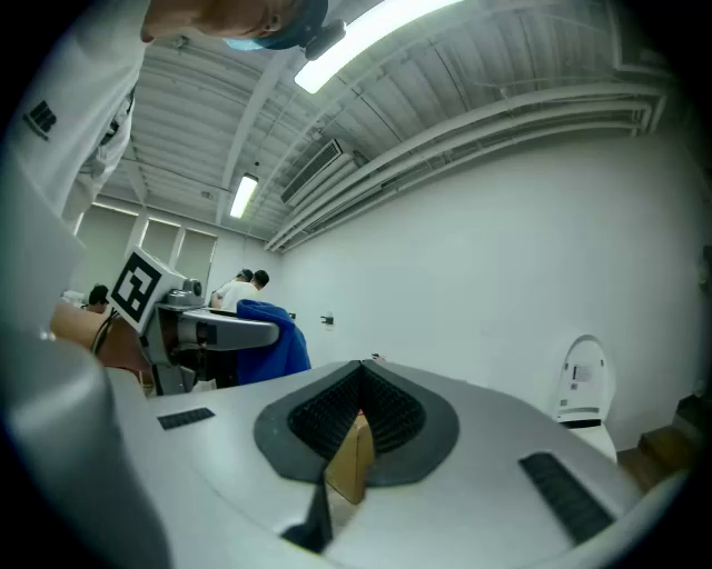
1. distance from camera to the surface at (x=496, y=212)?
1.07 m
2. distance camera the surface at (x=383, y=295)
1.68 m
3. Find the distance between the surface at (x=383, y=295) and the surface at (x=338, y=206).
1.37 m
